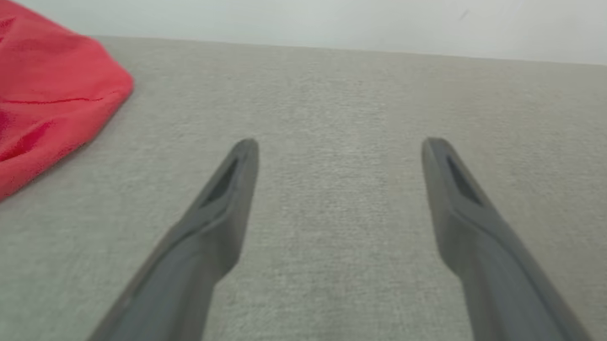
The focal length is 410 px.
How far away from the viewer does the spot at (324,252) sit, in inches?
7.6 in

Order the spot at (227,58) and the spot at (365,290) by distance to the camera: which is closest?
the spot at (365,290)

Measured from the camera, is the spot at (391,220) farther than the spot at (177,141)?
no

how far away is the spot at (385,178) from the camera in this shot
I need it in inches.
9.1 in

